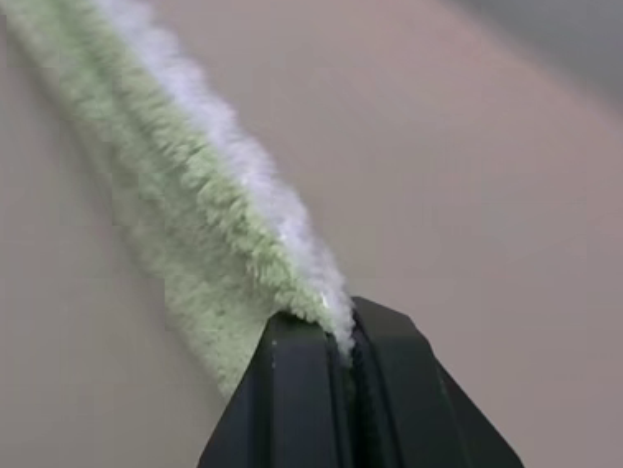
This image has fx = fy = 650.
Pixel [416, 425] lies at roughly seven centimetres from the camera.
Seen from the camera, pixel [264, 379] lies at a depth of seven centimetres.
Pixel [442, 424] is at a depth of seven centimetres.
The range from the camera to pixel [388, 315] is nine centimetres.
